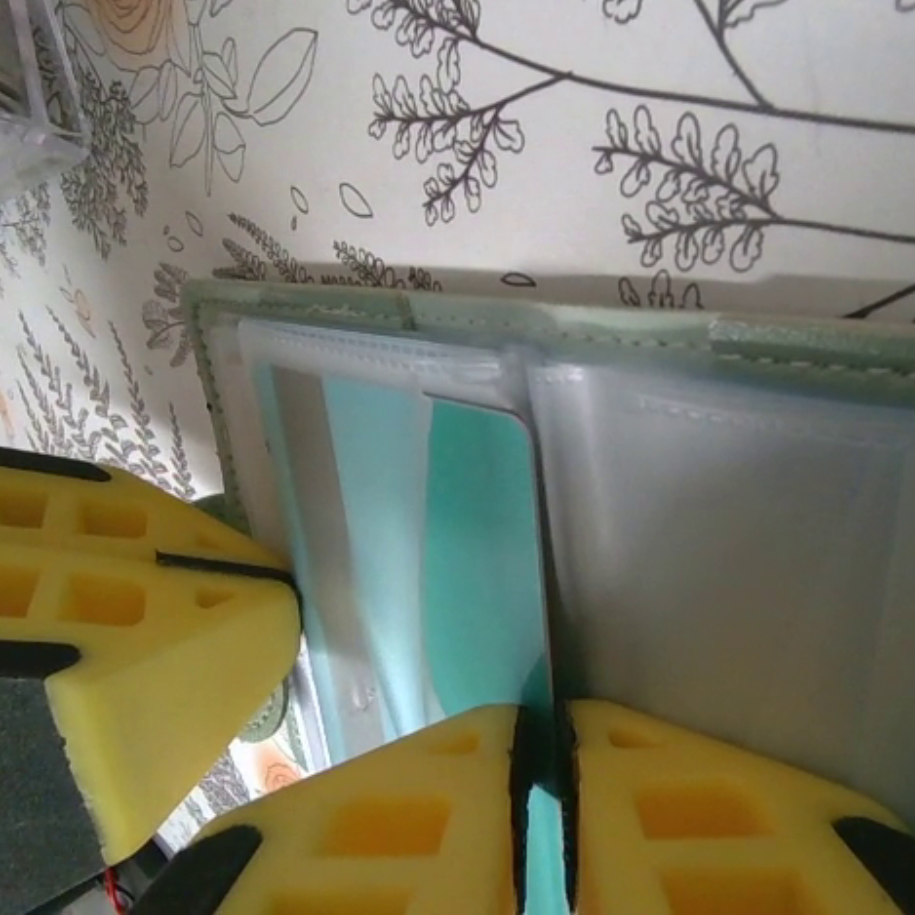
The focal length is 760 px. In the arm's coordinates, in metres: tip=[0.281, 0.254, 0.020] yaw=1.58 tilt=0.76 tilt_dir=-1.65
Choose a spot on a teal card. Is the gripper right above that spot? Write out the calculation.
Teal card: pixel (473, 564)
Spot straight below the gripper: (542, 736)
Error right in the image ≈ -0.012 m
Error up in the image ≈ 0.019 m
Image right, in the arm's axes = (cos(yaw), sin(yaw)) = (cos(1.58), sin(1.58)) = (-0.009, 1.000)
Image up, in the arm's axes = (-sin(yaw), cos(yaw)) = (-1.000, -0.009)
Move = error right × image right + error up × image up = -0.012 × (-0.009, 1.000) + 0.019 × (-1.000, -0.009) = (-0.019, -0.012) m
New position = tip + move = (0.281, 0.254) + (-0.019, -0.012) = (0.262, 0.242) m
Distance to move = √((-0.019)² + (-0.012)²) = 0.022 m
Lined up (within 0.02 m)? 0.022 ≥ 0.02, so no
